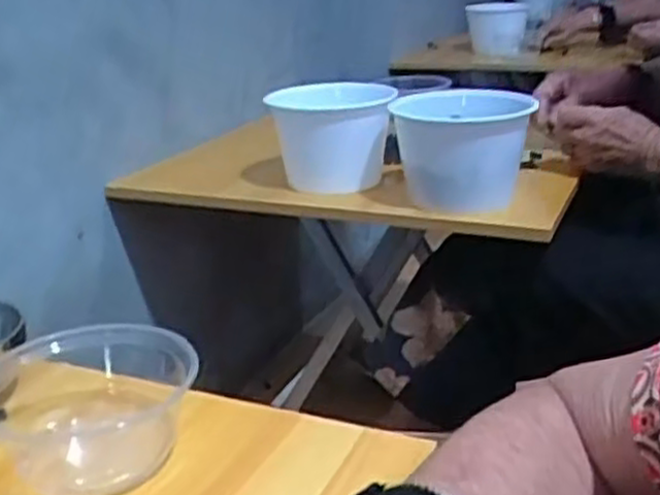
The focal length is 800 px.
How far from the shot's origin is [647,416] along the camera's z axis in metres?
0.31

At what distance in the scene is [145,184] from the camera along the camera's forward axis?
1.05 m

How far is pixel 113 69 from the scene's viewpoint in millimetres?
1077

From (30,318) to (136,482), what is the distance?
1.931 ft

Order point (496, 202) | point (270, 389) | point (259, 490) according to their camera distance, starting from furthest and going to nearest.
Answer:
point (270, 389) → point (496, 202) → point (259, 490)

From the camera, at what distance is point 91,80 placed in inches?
40.98

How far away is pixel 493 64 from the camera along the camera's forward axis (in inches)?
70.37

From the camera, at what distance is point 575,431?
0.35m

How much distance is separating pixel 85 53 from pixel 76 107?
71 millimetres

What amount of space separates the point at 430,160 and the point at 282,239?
0.50 metres

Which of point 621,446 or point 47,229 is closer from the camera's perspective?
point 621,446

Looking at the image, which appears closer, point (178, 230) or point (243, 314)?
point (178, 230)

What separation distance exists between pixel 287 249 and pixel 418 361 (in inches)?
16.87

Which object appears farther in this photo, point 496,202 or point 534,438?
point 496,202

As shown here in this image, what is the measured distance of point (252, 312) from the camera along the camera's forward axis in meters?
1.54

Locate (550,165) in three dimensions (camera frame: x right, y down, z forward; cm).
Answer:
(27.9, -10.4, 102.1)

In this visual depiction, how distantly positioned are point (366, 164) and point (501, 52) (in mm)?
891

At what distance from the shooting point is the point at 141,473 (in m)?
0.48

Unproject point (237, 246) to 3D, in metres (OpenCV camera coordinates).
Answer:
(-0.154, -0.001, 1.326)

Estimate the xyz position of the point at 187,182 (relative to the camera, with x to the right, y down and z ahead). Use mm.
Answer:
(-189, -86, 1046)

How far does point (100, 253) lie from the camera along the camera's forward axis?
106.1 centimetres

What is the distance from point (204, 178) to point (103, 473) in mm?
613

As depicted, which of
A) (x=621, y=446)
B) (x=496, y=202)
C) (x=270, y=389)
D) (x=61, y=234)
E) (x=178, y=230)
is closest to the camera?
(x=621, y=446)
